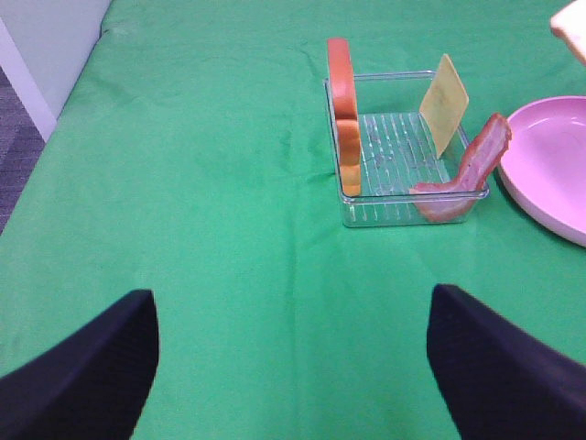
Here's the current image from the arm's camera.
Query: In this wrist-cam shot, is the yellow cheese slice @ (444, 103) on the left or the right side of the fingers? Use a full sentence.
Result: For alignment with the yellow cheese slice @ (444, 103), the direction of travel is right.
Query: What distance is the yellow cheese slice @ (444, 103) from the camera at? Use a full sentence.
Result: From where the picture was taken, the yellow cheese slice @ (444, 103) is about 48 cm away.
